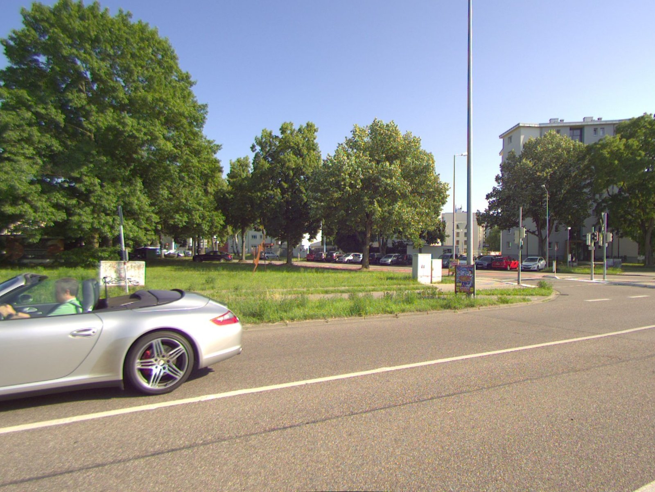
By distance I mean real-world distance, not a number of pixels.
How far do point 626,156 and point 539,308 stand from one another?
46.5 m

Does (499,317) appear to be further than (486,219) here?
No

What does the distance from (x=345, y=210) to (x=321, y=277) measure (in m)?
14.1

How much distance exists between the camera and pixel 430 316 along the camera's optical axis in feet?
32.2

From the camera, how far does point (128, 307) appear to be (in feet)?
16.2

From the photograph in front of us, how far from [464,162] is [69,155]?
97.9ft

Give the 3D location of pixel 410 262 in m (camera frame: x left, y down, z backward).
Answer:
(-4.83, 0.91, -23.10)

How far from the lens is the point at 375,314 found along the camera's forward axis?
32.8 feet

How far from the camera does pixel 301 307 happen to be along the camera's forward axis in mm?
9963

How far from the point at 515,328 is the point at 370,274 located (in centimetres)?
1460

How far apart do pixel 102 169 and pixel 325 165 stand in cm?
1665

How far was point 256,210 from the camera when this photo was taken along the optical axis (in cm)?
4543

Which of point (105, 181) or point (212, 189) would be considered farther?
point (212, 189)

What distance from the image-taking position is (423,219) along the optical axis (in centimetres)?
3122

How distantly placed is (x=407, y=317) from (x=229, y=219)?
38895mm

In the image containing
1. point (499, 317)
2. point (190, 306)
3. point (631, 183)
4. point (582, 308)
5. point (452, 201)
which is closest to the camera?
point (190, 306)

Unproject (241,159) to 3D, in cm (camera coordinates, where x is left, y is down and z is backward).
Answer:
(1006, -977, -4819)

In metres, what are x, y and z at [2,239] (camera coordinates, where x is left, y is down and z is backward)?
(29.14, -0.56, -37.99)

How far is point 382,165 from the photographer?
29.1 meters

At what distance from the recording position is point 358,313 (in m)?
9.93

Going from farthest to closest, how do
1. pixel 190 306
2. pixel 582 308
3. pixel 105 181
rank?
pixel 105 181
pixel 582 308
pixel 190 306

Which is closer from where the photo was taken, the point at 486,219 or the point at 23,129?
the point at 23,129

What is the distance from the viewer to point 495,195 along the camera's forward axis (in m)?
57.7
